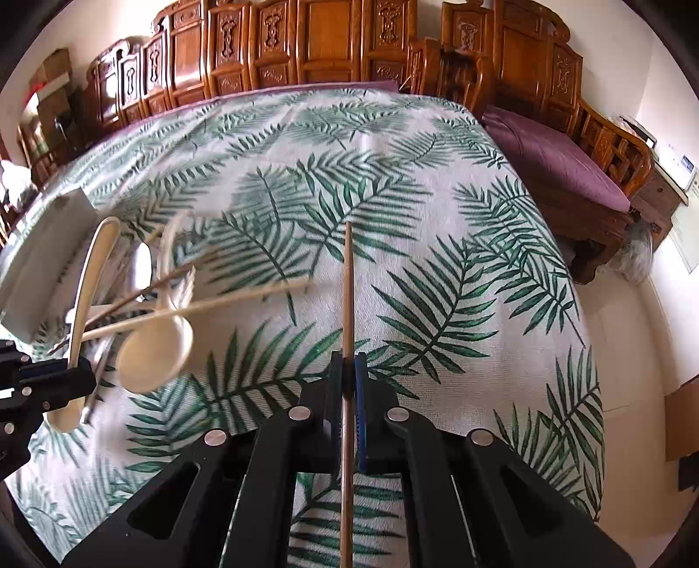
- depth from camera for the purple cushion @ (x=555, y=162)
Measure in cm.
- approximately 49.3 cm
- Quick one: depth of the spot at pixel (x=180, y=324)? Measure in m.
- approximately 0.141 m
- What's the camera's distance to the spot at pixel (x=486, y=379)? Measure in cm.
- approximately 13.1 cm
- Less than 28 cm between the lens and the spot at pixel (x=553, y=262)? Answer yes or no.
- yes
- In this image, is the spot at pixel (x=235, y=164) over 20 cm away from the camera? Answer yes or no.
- yes
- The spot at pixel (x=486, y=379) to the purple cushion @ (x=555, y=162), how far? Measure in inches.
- approximately 28.3 in
